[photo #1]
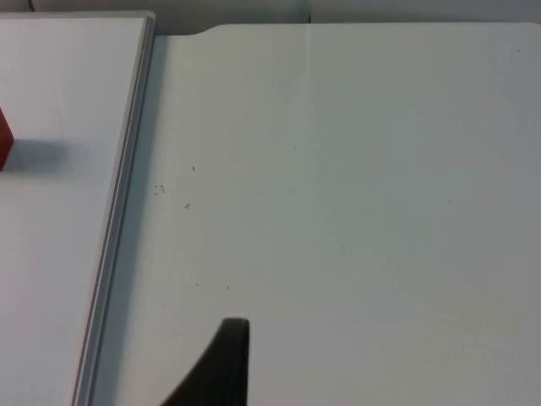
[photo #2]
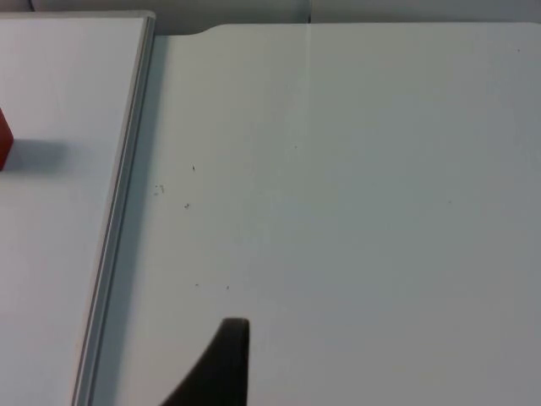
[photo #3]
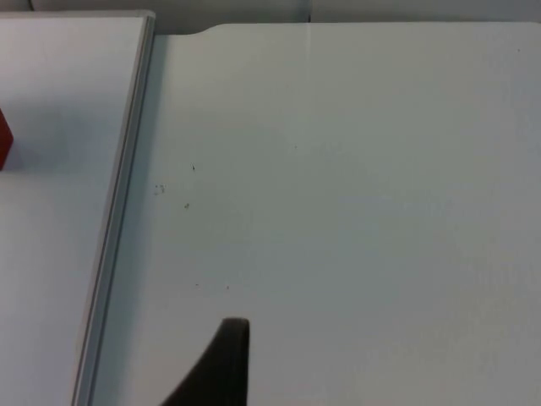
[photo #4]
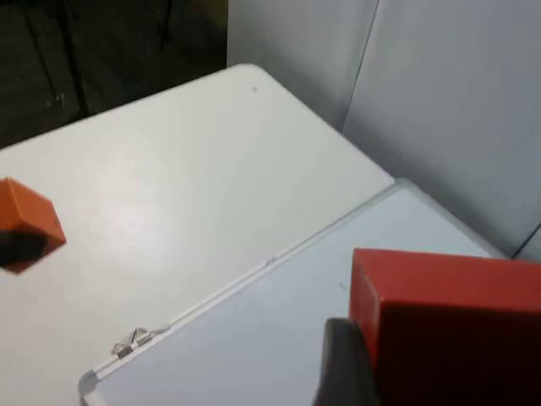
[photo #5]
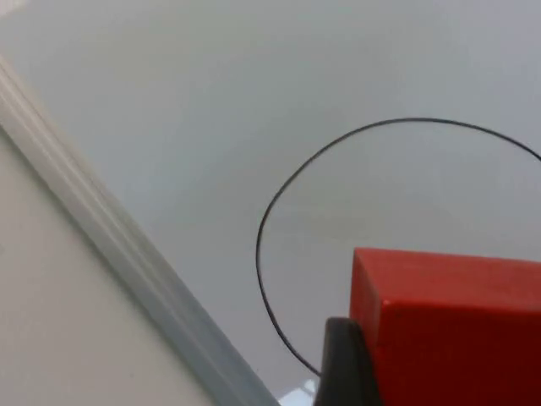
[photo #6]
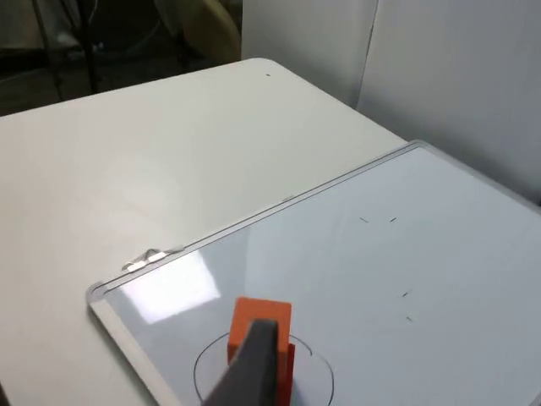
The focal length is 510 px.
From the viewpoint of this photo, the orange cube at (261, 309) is 43.8 cm away.
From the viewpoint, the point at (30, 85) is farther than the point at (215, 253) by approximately 181.7 cm.
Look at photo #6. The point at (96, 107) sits 88.0 cm from the camera.
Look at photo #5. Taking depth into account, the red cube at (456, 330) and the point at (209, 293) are 11.5 cm apart.
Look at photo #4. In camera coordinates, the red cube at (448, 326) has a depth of 9.9 cm.
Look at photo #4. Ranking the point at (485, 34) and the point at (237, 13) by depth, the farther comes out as the point at (237, 13).
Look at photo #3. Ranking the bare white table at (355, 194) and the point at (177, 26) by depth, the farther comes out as the point at (177, 26).
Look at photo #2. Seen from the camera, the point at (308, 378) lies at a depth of 38.7 cm.
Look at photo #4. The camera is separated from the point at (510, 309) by 9.9 cm.
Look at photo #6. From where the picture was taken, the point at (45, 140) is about 79.2 cm away.
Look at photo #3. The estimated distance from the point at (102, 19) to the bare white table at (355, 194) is 43.9 cm.
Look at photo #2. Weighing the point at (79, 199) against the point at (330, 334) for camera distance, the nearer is the point at (330, 334).
